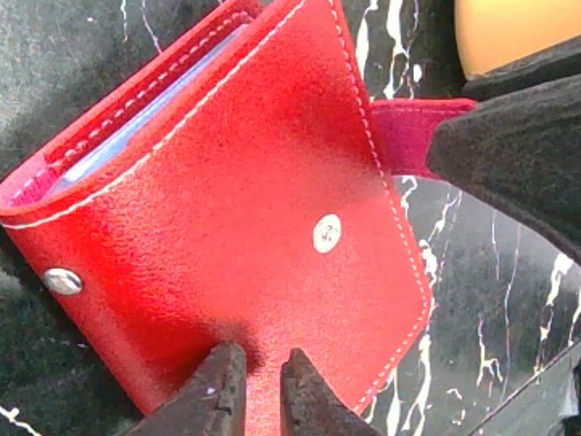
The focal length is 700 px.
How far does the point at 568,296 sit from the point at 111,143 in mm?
268

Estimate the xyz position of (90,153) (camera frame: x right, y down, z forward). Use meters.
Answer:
(-0.035, -0.011, 0.122)

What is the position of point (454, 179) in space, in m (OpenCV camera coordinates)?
(0.034, -0.008, 0.149)

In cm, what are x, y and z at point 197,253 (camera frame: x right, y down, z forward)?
(-1.8, 0.7, 13.0)

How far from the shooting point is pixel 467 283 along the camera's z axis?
251mm

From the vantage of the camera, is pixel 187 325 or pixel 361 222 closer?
pixel 187 325

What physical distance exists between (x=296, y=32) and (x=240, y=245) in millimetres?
42

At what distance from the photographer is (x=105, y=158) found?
12.0 centimetres

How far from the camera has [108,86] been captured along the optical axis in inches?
5.09

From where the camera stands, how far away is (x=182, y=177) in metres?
0.122

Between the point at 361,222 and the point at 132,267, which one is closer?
the point at 132,267

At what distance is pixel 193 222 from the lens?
0.418 ft

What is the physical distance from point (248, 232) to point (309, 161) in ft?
0.068

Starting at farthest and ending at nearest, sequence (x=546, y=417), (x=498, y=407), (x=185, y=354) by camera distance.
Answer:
(x=546, y=417), (x=498, y=407), (x=185, y=354)

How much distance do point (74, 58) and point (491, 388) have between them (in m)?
0.223

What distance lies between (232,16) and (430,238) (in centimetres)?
10.8

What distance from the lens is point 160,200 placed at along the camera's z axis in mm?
120

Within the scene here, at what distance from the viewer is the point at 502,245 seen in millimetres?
266

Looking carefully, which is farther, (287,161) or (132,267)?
(287,161)

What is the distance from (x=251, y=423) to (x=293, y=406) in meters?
0.048

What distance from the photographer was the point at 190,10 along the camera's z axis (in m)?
0.140

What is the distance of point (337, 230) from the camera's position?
160 mm

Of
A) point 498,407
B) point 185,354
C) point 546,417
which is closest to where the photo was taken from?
point 185,354
